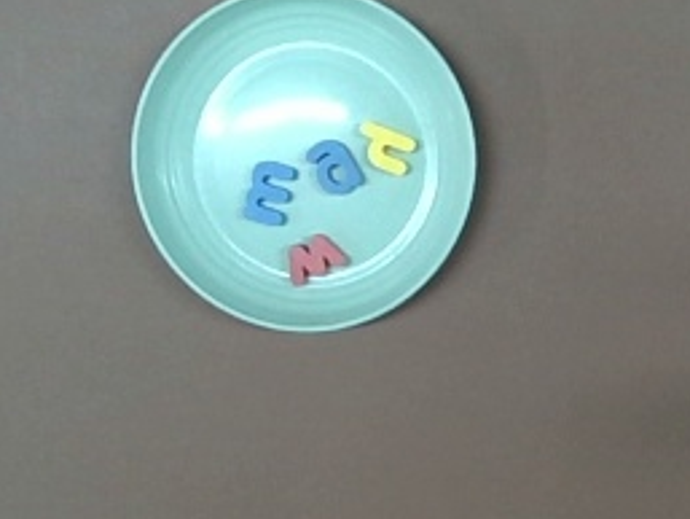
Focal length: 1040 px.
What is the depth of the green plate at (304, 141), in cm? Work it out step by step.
Actual span ~ 19.8 cm
Opposite edges: (132, 157), (473, 157)
Span in pixels = 473 - 132 = 341 px
Depth = focal length * actual span / span in pixels = 1040 * 19.8 / 341 = 60.4 cm
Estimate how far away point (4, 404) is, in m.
0.65
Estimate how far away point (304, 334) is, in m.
0.64
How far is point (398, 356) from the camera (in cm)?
64.3
